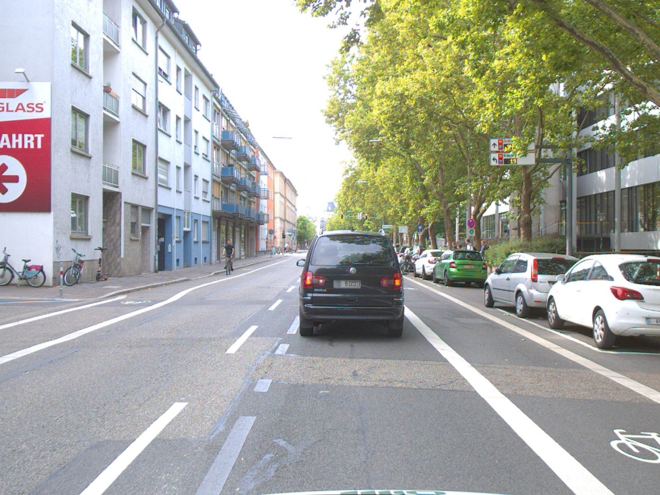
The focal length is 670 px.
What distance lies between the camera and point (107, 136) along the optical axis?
94.6 feet

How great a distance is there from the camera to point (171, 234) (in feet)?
124

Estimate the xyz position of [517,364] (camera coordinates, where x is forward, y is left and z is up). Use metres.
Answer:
(8.79, -2.50, -1.48)

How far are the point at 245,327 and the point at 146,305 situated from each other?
5823mm

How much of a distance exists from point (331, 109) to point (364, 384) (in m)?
45.2

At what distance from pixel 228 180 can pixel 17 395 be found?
48.9 metres

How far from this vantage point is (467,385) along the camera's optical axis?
7292 millimetres

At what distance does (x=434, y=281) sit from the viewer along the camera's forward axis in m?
29.0

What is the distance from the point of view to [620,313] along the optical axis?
33.6 feet

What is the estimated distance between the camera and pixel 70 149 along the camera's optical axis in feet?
76.5

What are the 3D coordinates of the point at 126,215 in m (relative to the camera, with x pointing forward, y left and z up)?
(29.56, 8.89, 1.33)

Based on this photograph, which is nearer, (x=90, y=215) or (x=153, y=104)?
(x=90, y=215)

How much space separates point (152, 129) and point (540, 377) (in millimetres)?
29100

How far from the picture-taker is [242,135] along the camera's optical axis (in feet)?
218

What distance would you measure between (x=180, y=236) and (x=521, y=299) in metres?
28.3

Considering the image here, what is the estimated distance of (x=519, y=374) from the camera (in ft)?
26.3

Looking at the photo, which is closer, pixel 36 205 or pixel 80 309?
pixel 80 309

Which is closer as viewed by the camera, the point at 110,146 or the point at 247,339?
the point at 247,339

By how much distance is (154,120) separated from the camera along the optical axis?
33.8m

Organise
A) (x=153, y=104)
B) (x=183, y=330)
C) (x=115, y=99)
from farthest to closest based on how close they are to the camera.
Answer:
(x=153, y=104) > (x=115, y=99) > (x=183, y=330)

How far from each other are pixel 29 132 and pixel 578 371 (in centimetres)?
1914

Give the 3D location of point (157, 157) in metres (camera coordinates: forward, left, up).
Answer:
(34.24, 8.75, 4.36)

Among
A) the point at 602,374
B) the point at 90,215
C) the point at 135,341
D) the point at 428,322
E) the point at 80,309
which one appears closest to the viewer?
the point at 602,374
